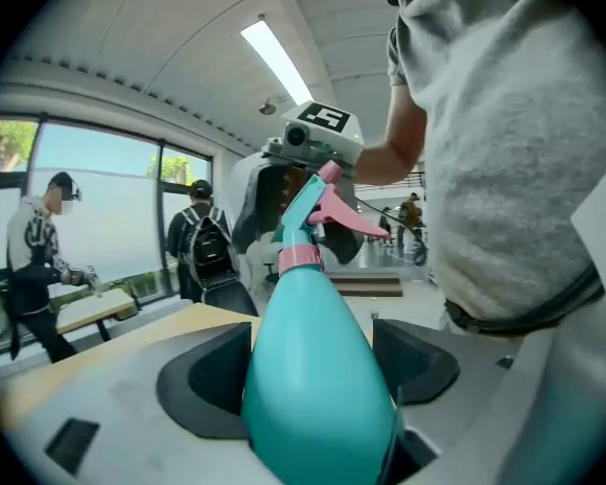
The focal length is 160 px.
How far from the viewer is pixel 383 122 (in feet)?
8.00

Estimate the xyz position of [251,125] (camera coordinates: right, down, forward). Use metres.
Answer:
(-0.970, -2.146, 2.478)

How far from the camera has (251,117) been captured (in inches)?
88.16

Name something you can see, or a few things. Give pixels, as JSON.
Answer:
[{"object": "pink collar", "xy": [299, 256]}]

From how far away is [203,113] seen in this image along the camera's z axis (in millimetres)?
1862

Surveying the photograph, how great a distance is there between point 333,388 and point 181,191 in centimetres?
311.2

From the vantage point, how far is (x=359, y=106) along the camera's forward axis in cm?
203.8

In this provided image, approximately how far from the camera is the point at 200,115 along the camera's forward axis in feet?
6.21

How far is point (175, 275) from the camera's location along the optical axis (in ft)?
6.70

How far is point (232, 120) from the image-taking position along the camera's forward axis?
2231mm

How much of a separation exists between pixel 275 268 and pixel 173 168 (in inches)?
99.62

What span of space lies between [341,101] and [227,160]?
232.6cm

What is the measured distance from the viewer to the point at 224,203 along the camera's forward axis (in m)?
2.80

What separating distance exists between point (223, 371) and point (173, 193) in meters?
2.98

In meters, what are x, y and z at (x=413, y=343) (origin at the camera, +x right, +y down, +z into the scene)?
(0.078, 0.072, 0.086)
